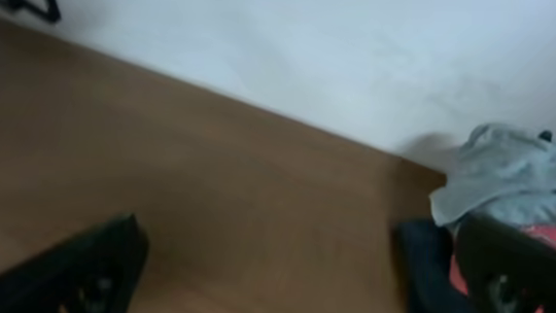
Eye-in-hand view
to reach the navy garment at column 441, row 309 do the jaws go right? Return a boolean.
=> True
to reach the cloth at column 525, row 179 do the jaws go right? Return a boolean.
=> True
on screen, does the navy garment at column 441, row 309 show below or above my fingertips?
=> Below.
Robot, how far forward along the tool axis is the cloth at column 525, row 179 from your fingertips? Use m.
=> 0.241 m.
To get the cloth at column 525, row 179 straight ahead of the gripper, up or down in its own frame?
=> Down.
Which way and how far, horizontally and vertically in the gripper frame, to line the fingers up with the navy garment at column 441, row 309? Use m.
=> 0.149 m to the right, 0.235 m down.
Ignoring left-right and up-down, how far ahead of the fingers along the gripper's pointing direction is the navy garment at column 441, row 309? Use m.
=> 0.176 m.
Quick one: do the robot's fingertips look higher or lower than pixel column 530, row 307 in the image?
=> Higher.
